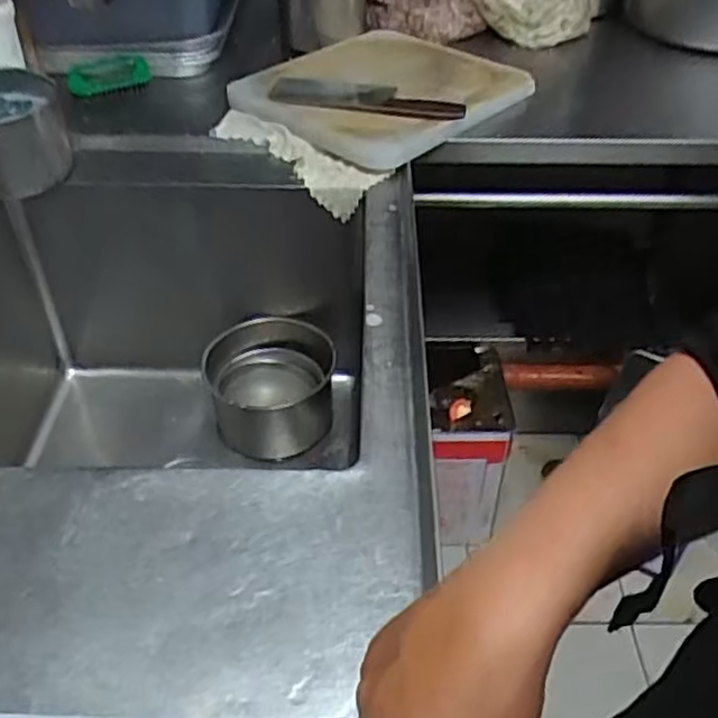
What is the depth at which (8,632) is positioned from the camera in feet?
1.821

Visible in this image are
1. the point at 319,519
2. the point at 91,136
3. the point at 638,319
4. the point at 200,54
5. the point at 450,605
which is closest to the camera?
the point at 450,605

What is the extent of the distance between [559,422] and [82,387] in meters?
1.080

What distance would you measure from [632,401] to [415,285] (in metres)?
0.513

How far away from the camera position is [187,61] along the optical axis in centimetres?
124.7

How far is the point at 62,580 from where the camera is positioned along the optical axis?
1.942 feet

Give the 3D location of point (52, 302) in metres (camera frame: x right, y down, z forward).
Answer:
(-0.472, -0.087, 1.169)

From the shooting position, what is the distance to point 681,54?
54.85 inches

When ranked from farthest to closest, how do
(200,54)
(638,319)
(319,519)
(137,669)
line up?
1. (638,319)
2. (200,54)
3. (319,519)
4. (137,669)

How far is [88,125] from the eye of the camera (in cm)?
110.6

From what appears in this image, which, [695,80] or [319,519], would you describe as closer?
[319,519]

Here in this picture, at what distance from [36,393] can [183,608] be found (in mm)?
821

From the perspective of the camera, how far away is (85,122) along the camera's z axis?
1107 mm

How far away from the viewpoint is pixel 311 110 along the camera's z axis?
1127 millimetres

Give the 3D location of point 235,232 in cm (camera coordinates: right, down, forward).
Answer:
(-18.0, -18.3, 110.4)

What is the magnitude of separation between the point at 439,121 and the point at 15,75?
58.4 centimetres

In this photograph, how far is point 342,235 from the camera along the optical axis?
1093 mm

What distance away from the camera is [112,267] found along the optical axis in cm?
114.3

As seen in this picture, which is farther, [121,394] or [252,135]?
[121,394]

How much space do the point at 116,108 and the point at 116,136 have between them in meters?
0.091

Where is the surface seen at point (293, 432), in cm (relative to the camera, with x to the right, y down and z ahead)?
(-9.7, 10.9, 112.2)

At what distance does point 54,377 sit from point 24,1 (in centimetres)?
58.1

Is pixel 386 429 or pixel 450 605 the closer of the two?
pixel 450 605
